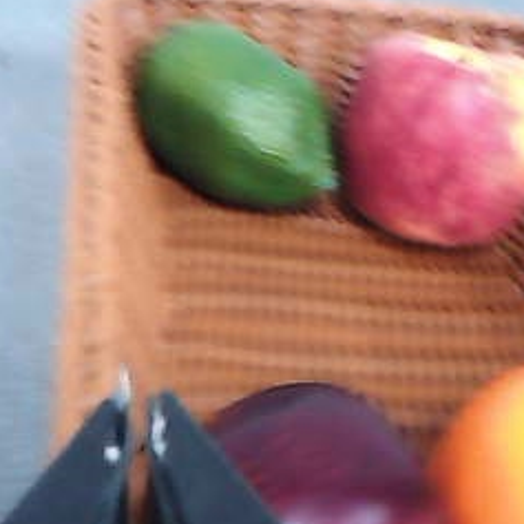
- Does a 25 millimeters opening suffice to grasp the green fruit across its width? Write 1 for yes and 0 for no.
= 0
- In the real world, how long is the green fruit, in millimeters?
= 83
